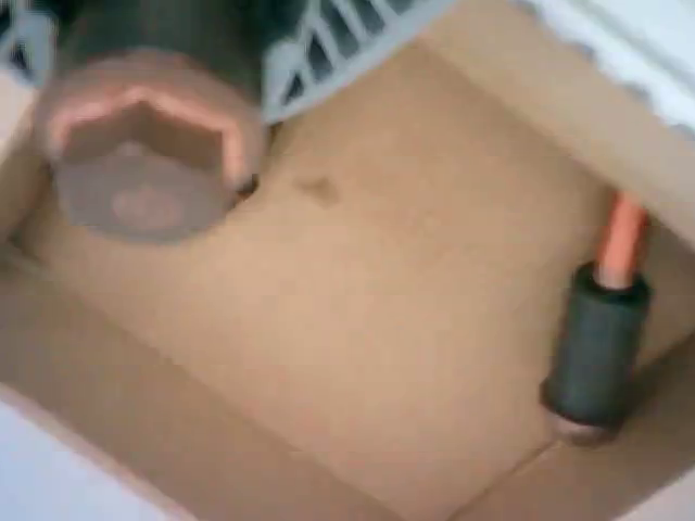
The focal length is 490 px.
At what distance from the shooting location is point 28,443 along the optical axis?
0.692ft

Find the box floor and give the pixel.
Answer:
(379, 283)

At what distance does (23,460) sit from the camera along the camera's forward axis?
0.684ft
